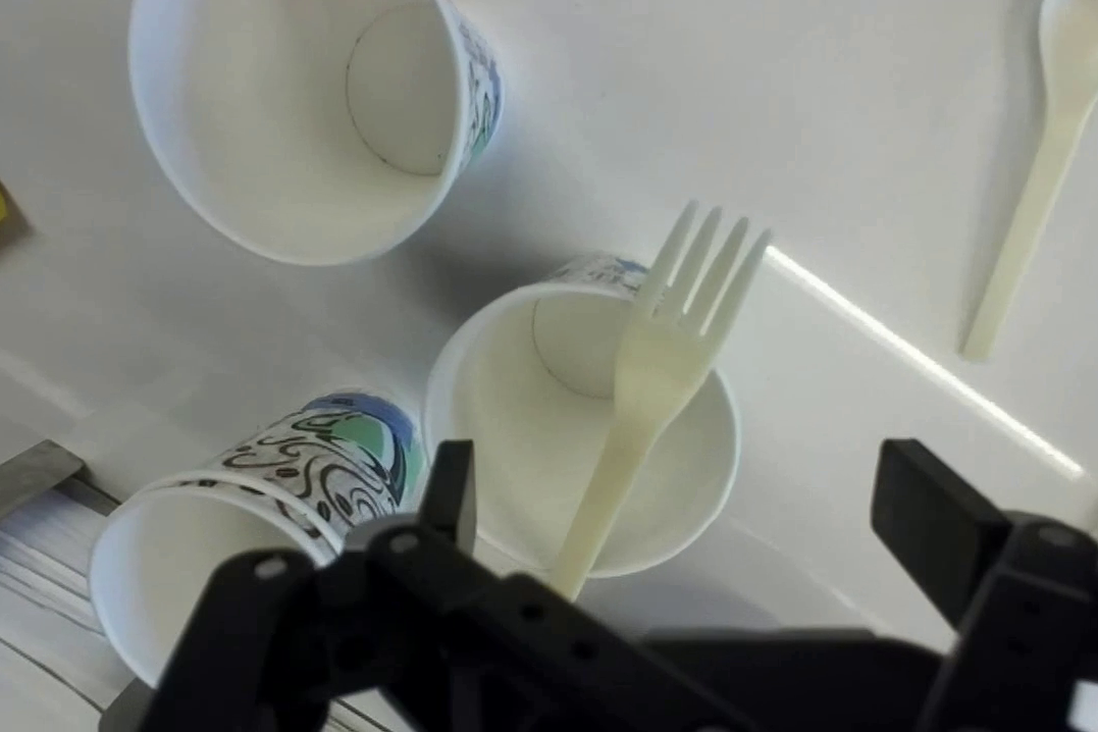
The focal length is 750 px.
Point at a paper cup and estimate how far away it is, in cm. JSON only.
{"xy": [323, 475], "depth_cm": 24.9}
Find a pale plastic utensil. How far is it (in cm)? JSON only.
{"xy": [1093, 30], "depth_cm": 24.9}
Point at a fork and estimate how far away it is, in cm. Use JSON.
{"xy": [685, 307], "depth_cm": 18.4}
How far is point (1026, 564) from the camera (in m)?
0.105
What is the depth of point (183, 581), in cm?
25.9
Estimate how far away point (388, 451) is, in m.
0.296
